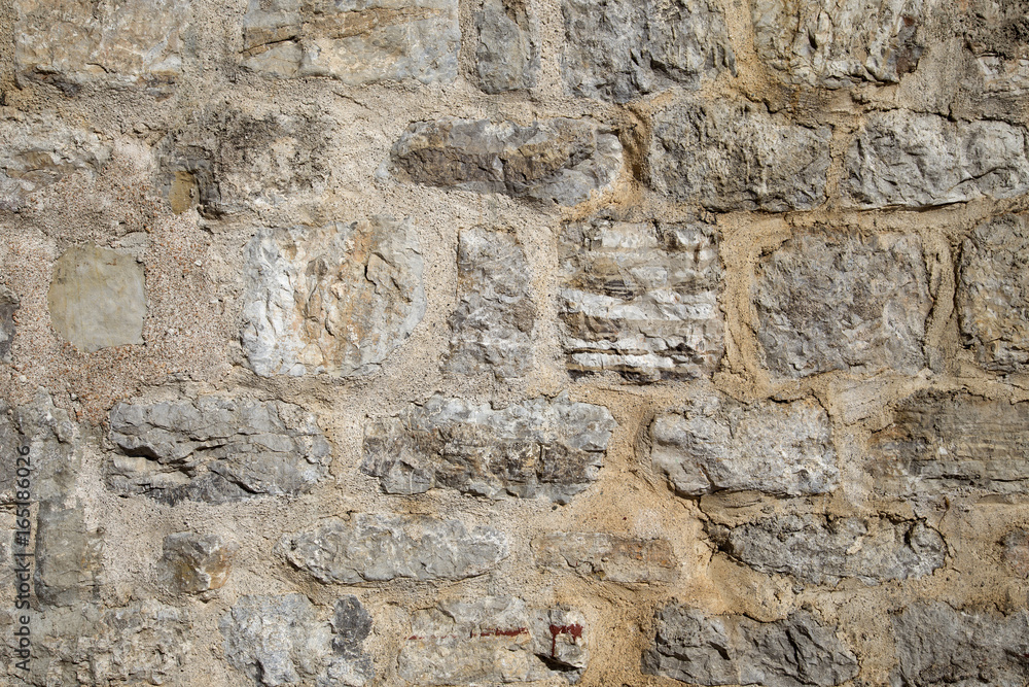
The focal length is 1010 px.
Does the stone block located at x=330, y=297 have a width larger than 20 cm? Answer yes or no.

yes

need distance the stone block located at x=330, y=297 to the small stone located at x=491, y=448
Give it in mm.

310 mm

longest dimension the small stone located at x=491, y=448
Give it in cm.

34.2 cm

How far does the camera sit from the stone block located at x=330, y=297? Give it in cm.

140.5 cm

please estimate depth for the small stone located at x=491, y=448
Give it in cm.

143.1 cm

